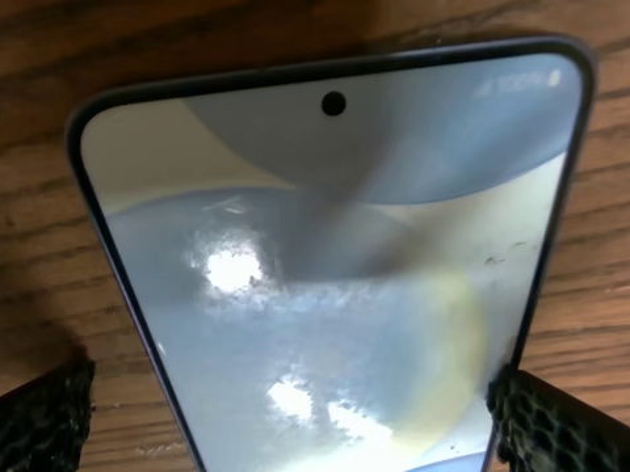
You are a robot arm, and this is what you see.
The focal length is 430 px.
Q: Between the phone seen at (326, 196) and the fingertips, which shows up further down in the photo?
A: the fingertips
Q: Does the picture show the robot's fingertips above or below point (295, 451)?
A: above
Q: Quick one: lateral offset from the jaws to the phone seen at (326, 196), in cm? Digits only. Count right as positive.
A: +0.6
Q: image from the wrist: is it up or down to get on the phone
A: up
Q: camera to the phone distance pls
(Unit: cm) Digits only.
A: 7.1
